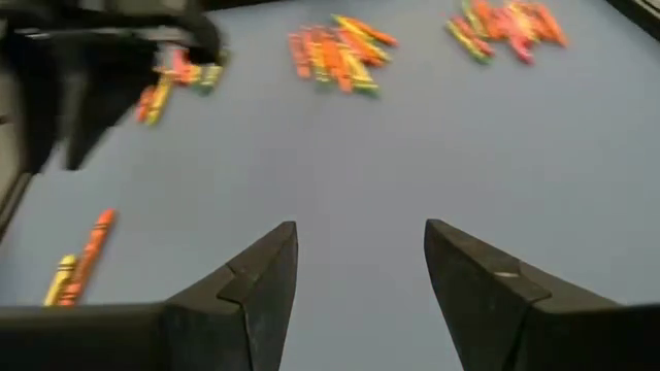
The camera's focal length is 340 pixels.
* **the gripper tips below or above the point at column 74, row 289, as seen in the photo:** above
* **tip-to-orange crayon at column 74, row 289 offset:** left: 21 centimetres, down: 12 centimetres and forward: 12 centimetres
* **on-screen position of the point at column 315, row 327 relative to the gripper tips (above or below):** below
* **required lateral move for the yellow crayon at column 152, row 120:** left
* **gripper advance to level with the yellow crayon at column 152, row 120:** 28 centimetres
